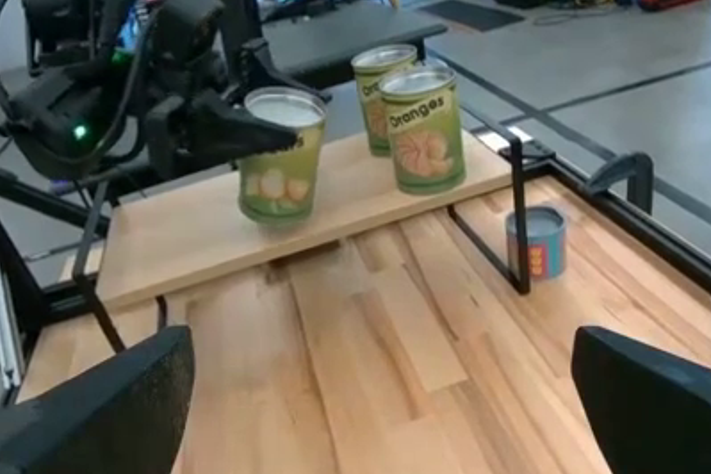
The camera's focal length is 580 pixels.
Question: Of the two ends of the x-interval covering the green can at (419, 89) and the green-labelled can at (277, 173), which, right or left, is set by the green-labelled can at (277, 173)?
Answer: Left.

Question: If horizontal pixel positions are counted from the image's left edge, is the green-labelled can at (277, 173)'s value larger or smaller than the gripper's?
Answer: Smaller.

